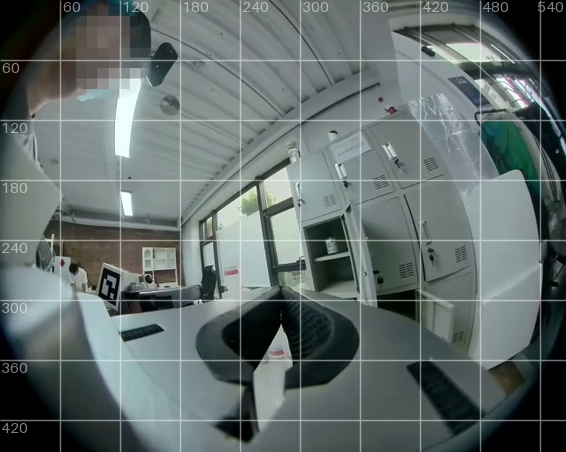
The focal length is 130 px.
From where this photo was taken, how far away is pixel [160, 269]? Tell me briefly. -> Around 3.03 metres.
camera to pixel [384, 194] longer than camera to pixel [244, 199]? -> No.
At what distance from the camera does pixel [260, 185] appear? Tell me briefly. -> 2.13 metres from the camera.
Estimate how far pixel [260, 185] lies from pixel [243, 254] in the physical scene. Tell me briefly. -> Just about 1.26 metres.
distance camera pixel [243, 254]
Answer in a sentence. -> Pixel [243, 254] sits about 2.35 metres away.
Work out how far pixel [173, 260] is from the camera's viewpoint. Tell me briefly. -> Approximately 3.42 metres.
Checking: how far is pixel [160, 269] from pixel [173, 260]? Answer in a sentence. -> It's about 0.49 metres.
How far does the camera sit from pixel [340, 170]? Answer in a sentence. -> The camera is 0.71 metres from pixel [340, 170].
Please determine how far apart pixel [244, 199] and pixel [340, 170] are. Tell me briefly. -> roughly 2.09 metres
